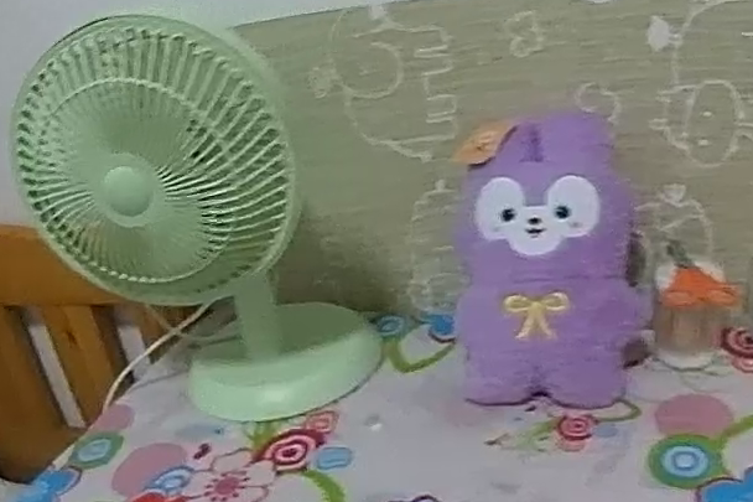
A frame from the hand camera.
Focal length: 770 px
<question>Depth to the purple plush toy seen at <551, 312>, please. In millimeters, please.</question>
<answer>528 millimeters.</answer>
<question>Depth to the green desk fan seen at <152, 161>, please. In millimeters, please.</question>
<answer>448 millimeters.</answer>
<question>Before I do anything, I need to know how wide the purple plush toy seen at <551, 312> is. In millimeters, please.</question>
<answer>120 millimeters.</answer>
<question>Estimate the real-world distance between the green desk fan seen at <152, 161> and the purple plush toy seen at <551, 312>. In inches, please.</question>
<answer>11.3 inches.</answer>
